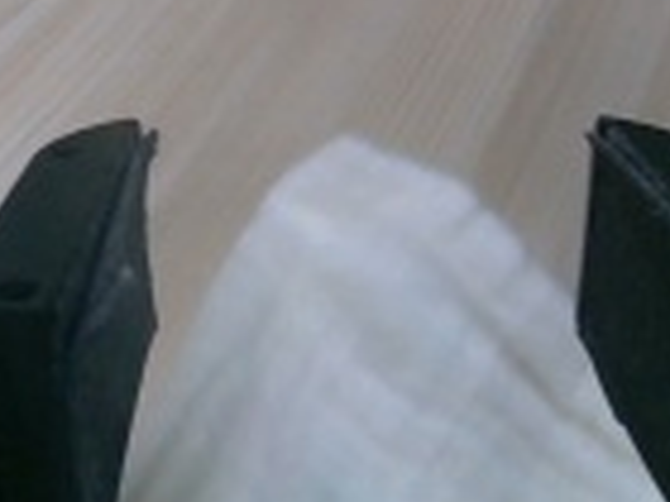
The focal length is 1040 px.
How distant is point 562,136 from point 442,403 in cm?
7.5

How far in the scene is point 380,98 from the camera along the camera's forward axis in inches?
8.65

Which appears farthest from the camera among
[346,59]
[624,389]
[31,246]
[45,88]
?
[346,59]

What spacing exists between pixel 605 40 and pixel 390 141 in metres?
0.072

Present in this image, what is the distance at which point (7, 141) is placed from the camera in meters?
0.184

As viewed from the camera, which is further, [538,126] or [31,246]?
[538,126]

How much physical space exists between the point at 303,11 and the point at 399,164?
0.042 m

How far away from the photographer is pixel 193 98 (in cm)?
20.3

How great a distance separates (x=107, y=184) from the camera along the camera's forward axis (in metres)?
0.089

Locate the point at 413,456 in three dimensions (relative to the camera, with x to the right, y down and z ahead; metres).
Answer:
(0.013, 0.034, 0.183)

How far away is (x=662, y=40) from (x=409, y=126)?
0.083 m

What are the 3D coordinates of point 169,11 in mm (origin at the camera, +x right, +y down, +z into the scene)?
(-34, -50, 211)

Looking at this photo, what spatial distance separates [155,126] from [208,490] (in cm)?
6.9

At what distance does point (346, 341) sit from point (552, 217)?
0.058 metres

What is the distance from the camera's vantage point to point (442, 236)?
208mm

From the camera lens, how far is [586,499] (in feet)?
0.625

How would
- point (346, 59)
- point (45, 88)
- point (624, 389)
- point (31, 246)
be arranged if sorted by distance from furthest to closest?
point (346, 59) → point (45, 88) → point (624, 389) → point (31, 246)

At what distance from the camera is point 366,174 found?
0.684ft

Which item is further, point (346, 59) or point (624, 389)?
point (346, 59)

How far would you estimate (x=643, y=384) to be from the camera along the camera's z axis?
9.4 cm

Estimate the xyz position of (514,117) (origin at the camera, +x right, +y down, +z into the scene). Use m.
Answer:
(0.039, -0.030, 0.230)

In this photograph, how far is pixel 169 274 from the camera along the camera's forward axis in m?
0.183
